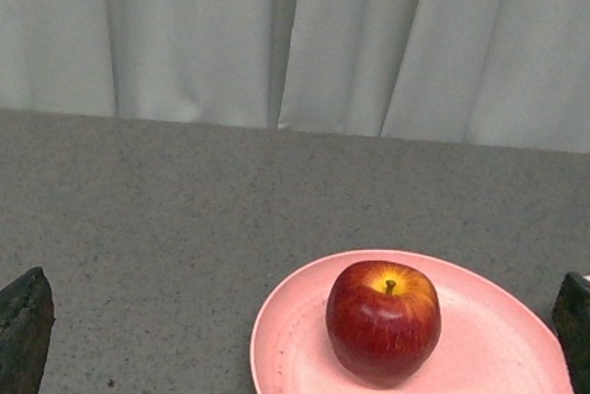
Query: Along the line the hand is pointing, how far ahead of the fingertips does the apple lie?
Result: 217 mm.
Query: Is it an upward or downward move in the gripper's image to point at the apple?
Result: Down.
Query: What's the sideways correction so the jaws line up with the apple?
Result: Right: 82 mm.
